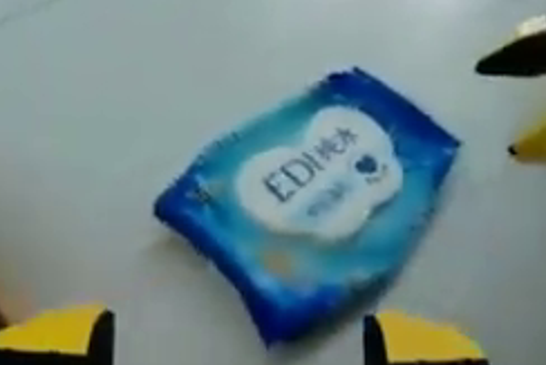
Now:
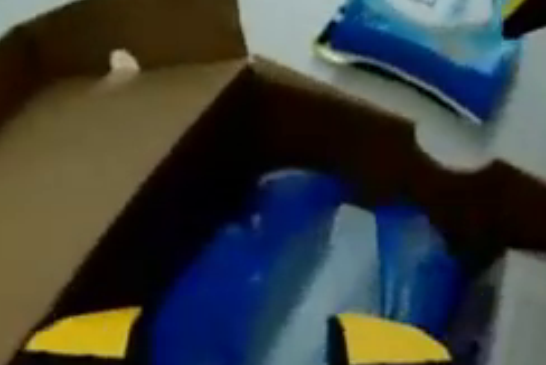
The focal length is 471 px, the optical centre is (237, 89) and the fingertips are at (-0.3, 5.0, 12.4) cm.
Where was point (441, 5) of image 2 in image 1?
[297, 203]
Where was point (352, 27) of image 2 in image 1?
[172, 205]
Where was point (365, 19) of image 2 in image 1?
[188, 201]
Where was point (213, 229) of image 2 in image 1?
out of view
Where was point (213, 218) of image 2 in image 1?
out of view
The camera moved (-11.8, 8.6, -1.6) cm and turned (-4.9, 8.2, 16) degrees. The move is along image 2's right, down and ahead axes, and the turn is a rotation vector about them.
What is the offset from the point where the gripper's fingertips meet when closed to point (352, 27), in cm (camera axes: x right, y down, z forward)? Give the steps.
In image 1: (172, 205)
Lens distortion: small
With the camera's turn undone = (172, 205) rotated by (4.9, -8.2, -16) degrees = (134, 189)
Disparity in x = 134 - 352 = -218 px
Pixels from centre = 134 - 237 = -103 px
Depth = (focal length * move right - pixels from centre * move ahead) / disparity = (471 * (-11.8) - (-103) * (-1.6)) / (-218) = (-5557.8 - 164.8) / (-218) = -5722.6 / (-218) = 26.3 cm
Right of the camera = (x - centre x) * depth / focal length = (352 - 237) * 26.3 / 471 = 6.4 cm
Down from the camera = (y - centre y) * depth / focal length = (27 - 89) * 26.3 / 471 = -3.5 cm
From the fingertips = (right, down, depth) - fingertips = (6.4, -3.5, 26.3) - (-0.3, 5.0, 12.4) = (6.7, -8.5, 13.9) cm
Between the fingers? no
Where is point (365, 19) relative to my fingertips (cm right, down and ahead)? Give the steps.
In image 1: (188, 201)
Lens distortion: small
With the camera's turn undone = (188, 201) rotated by (4.9, -8.2, -16) degrees = (148, 180)
Disparity in x = 148 - 365 = -217 px
Pixels from centre = 148 - 237 = -89 px
Depth = (focal length * move right - pixels from centre * move ahead) / disparity = (471 * (-11.8) - (-89) * (-1.6)) / (-217) = (-5557.8 - 142.4) / (-217) = -5700.2 / (-217) = 26.3 cm
Right of the camera ≈ 7.4 cm
Down from the camera ≈ -4.1 cm
From the fingertips = (right, down, depth) - fingertips = (7.4, -4.1, 26.3) - (-0.3, 5.0, 12.4) = (7.7, -9.1, 13.9) cm
Between the fingers? no
